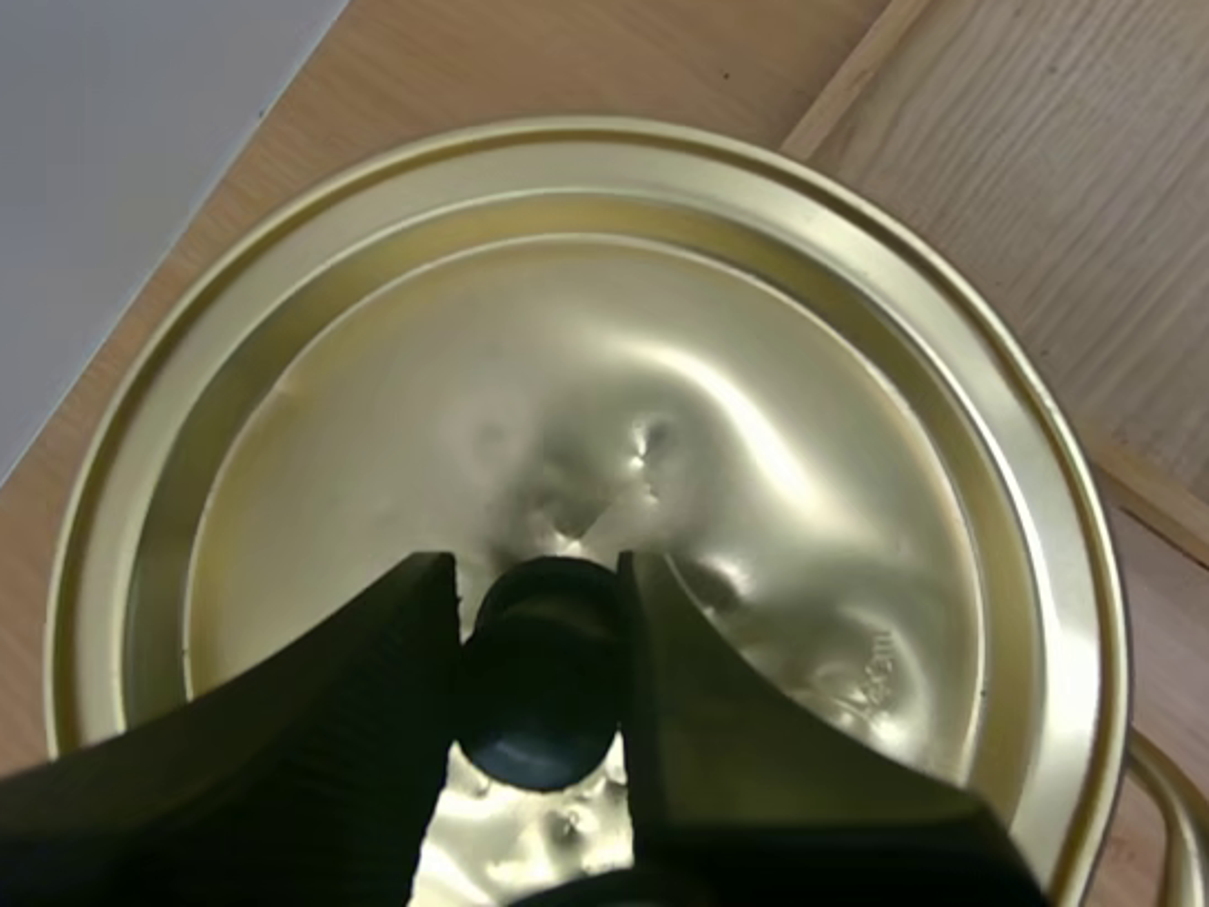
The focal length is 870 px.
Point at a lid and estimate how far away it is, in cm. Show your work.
Position in the image: (597, 340)
Edge pixels: (115, 400), (1109, 547)
Apparent size = sqrt((1109 - 115)^2 + (547 - 400)^2) = 1005 px
Physical size ≈ 15.3 cm
Distance = focal length * physical size / apparent size = 870 * 15.3 / 1005 = 13.2 cm
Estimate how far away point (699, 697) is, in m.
0.07
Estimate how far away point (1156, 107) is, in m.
0.23
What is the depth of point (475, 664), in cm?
11.5
